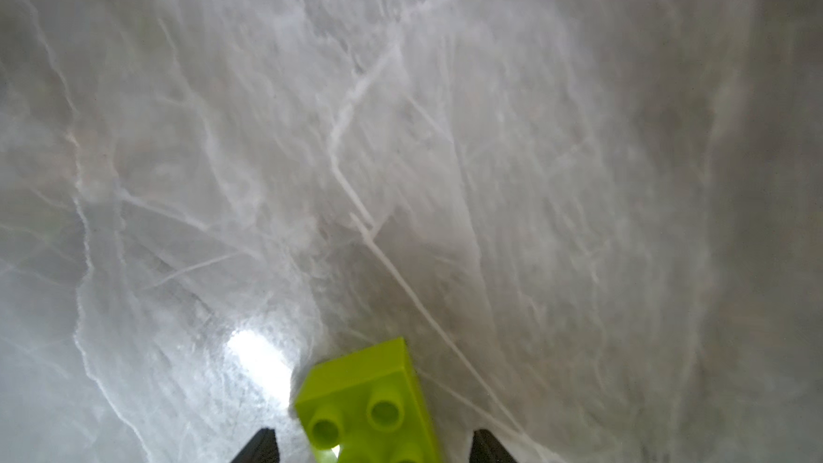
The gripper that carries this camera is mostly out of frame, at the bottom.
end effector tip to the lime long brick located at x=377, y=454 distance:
1.3 cm
